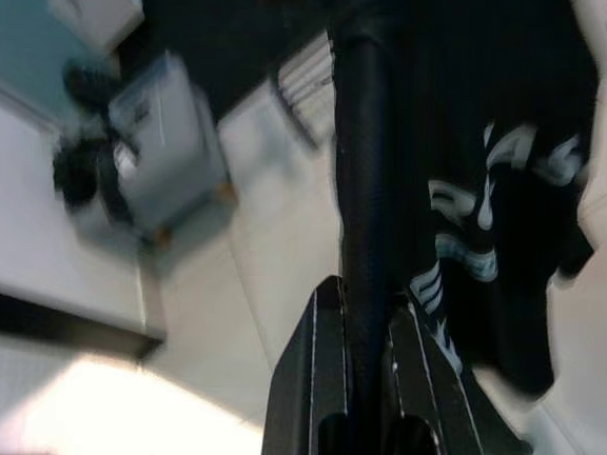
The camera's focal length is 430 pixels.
What's the z-distance of pixel column 417, row 434 from the camera?
A) 65 mm
B) 30 mm
Answer: A
Compare the depth of pixel column 372, row 77 and pixel column 343, row 394; which is closer to the camera?
A) pixel column 372, row 77
B) pixel column 343, row 394
Answer: B
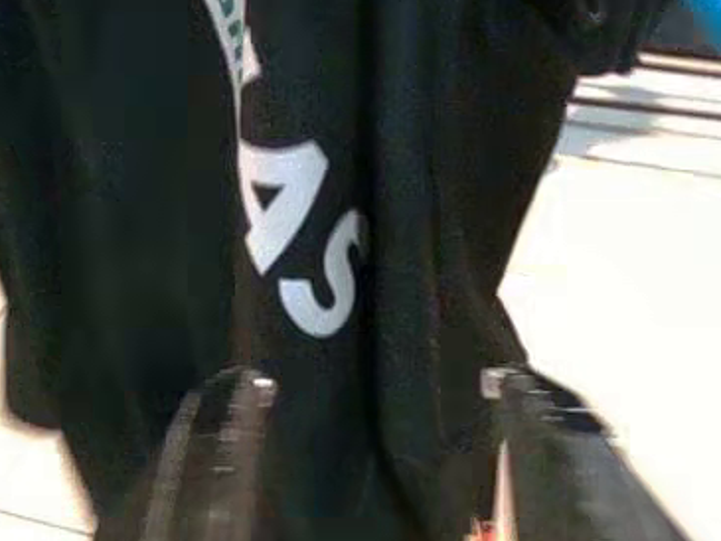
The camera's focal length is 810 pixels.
What's the z-distance of pixel column 340, row 263 from the camera?
A) 350 mm
B) 184 mm
Answer: B
Compare the depth of pixel column 350, row 348 and pixel column 255, row 6; which is closer to the camera?
A) pixel column 350, row 348
B) pixel column 255, row 6
Answer: B
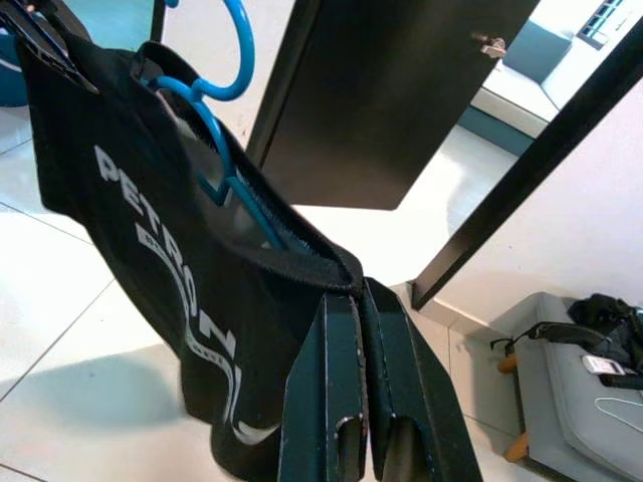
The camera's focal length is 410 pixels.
What's the z-distance of pixel column 325, row 260 from the camera?
A) 220 mm
B) 117 mm
Answer: B
Compare the depth of pixel column 574, row 301 and pixel column 296, row 41; which is closer to the camera?
A) pixel column 574, row 301
B) pixel column 296, row 41
Answer: B
